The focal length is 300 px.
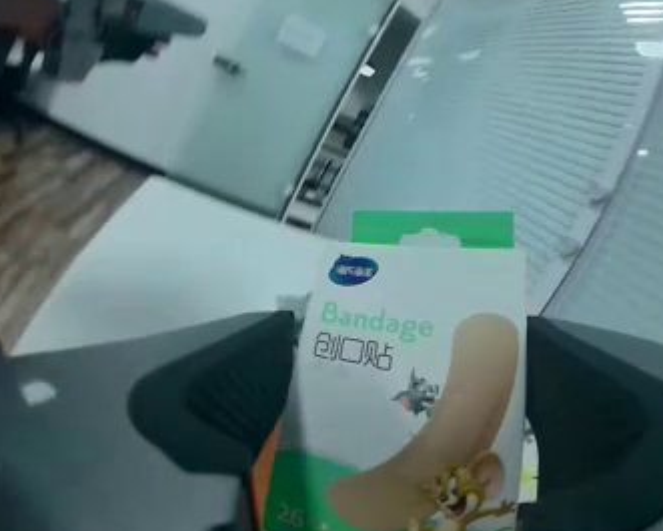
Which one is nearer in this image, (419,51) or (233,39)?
(419,51)

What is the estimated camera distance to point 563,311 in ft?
1.284

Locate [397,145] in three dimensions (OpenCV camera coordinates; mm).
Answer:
(225, -418, 988)

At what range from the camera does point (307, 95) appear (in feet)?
6.206

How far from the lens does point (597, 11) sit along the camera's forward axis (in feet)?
1.039

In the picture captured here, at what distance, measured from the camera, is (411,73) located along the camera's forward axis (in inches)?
40.29

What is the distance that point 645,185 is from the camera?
0.911ft

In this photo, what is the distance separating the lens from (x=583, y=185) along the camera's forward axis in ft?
1.234

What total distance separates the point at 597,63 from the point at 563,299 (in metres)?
0.458

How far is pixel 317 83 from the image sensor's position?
1848 mm

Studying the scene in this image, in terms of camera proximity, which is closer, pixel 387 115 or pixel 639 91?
pixel 639 91

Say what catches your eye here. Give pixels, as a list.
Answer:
- bandage box [407,425]

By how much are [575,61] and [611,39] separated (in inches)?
3.50

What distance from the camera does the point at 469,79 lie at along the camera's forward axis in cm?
69.3

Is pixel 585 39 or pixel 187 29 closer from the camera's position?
pixel 187 29

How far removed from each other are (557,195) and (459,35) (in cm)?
76.9

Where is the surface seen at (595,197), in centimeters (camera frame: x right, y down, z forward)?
(40.1, -7.9, 34.7)

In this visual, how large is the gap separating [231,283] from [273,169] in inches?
74.33
